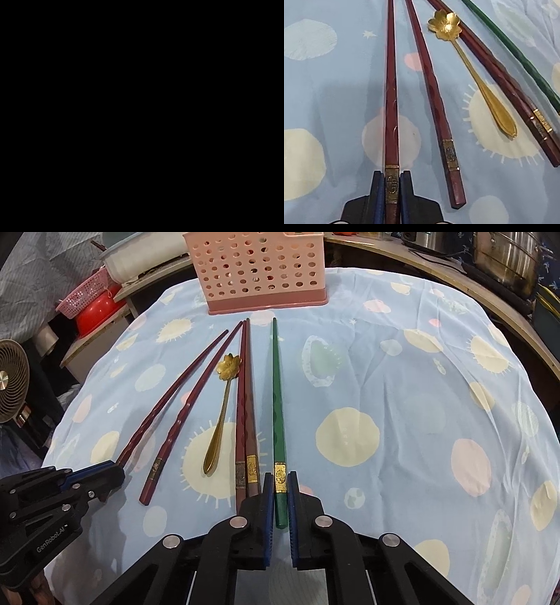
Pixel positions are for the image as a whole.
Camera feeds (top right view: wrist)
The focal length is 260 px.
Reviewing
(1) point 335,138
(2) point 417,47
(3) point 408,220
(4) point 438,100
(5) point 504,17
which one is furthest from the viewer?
(5) point 504,17

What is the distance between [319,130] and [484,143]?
0.10 m

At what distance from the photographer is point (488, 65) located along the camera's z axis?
198 millimetres

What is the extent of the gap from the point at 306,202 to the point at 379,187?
4.5 centimetres

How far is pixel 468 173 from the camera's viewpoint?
148 millimetres

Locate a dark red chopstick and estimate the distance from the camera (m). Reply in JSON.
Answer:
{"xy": [390, 72], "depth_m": 0.173}

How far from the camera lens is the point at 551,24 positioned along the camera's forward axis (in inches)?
10.43

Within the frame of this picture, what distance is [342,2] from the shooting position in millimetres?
210

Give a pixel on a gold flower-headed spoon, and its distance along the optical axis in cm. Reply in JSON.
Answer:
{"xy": [470, 72], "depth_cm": 19.4}

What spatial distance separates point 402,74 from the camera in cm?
17.8

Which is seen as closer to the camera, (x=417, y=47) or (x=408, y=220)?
(x=408, y=220)

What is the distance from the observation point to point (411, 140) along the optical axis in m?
0.15

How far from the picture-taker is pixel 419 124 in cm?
16.0

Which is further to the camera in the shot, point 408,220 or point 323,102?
point 323,102

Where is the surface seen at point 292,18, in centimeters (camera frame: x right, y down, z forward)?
(-10.6, -7.9, 18.8)

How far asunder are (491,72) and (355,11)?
0.12m

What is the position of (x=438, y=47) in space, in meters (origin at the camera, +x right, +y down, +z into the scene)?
(0.014, -0.051, 0.202)

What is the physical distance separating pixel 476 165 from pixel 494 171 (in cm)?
1.3

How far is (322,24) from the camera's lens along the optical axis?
0.19 metres
